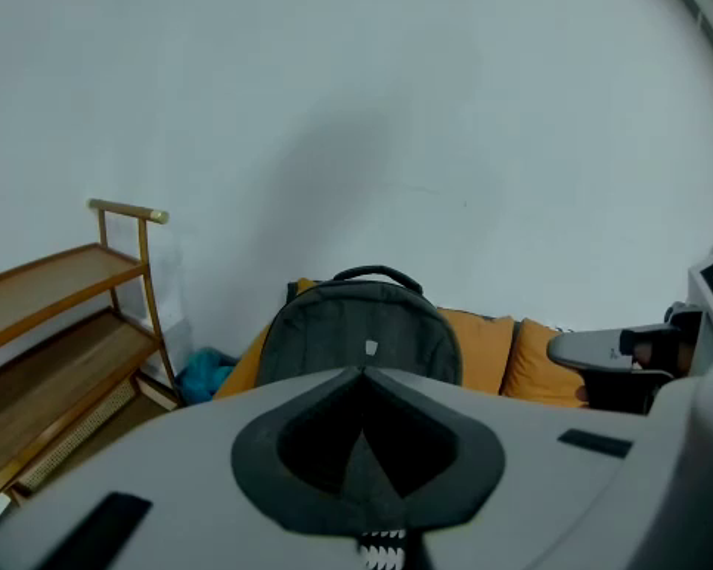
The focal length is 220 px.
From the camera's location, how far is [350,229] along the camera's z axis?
53.9cm

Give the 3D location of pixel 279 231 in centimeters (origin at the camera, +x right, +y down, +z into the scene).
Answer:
(-20.0, -13.7, 54.9)

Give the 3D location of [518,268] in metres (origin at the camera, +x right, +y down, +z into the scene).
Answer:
(0.457, -0.037, 0.548)

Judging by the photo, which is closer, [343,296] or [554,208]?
[343,296]

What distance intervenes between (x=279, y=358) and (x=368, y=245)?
0.338 meters

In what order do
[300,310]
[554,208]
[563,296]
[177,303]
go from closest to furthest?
1. [300,310]
2. [554,208]
3. [563,296]
4. [177,303]

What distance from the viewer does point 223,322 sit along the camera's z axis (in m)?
0.678

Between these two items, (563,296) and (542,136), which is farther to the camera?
(563,296)

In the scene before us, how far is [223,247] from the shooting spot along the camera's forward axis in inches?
22.64

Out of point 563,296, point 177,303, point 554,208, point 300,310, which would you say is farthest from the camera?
point 177,303

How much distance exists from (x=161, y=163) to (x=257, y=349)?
605 millimetres

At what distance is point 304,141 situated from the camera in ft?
1.486

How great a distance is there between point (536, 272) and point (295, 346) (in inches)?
26.16

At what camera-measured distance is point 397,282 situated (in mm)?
392

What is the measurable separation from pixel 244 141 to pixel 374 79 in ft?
1.154

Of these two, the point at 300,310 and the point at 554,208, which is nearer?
the point at 300,310

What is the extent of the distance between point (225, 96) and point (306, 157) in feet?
0.934

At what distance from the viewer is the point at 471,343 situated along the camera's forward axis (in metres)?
0.490

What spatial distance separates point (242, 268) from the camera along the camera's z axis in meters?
0.597

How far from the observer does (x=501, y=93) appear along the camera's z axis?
0.371 meters

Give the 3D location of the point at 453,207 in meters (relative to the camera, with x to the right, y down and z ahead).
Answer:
(0.242, -0.188, 0.502)

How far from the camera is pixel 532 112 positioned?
381 mm

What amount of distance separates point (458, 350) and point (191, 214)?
0.735 metres
